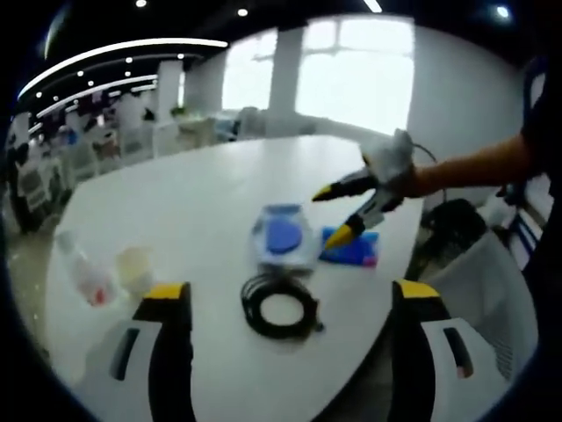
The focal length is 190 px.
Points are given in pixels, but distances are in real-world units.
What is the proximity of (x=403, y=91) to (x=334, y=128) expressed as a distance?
3.787 feet

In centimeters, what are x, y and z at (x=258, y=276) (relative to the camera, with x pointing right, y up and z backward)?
(-5.0, -11.6, -29.3)

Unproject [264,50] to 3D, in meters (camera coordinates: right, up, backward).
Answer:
(-0.472, 3.098, -2.735)

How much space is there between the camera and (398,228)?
1.609ft

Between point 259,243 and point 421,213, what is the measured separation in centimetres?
61.1

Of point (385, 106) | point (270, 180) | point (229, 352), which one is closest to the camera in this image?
point (229, 352)

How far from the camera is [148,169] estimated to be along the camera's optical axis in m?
0.693

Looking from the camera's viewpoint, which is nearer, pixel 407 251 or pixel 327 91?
pixel 407 251

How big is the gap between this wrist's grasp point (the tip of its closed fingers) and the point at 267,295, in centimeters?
18.2

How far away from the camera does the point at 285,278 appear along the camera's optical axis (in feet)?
0.994

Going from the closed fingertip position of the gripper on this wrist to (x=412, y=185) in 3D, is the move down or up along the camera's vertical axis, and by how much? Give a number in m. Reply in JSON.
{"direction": "up", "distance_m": 0.083}

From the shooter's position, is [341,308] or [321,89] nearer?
[341,308]

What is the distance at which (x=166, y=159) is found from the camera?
0.813 meters

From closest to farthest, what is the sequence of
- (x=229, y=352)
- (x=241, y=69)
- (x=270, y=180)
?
(x=229, y=352), (x=270, y=180), (x=241, y=69)

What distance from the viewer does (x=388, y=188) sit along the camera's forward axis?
0.248m

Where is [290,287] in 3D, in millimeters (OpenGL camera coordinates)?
(3, -131, -286)

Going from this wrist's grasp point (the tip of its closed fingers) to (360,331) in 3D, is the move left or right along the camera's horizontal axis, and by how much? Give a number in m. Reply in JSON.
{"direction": "right", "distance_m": 0.115}

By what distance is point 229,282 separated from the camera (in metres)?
0.291

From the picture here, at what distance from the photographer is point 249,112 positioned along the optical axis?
2353 mm

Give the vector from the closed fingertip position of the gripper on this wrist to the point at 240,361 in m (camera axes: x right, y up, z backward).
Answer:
(-0.061, -0.153, -0.051)

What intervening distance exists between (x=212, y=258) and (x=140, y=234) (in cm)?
21.4

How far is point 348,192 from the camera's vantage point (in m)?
0.324

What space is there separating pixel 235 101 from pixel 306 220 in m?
4.236

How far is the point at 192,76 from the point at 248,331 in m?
6.537

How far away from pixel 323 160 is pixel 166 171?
0.806 meters

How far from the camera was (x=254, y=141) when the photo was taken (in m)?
1.273

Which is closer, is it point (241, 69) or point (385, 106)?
point (385, 106)
